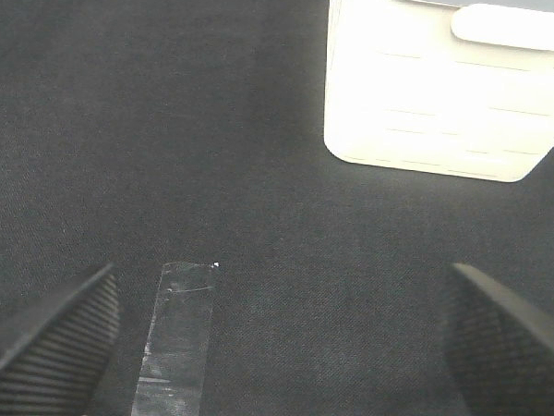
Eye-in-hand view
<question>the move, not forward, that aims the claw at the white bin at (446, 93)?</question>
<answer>right 5.5 in and up 0.1 in</answer>
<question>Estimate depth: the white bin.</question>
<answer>around 14.9 in</answer>
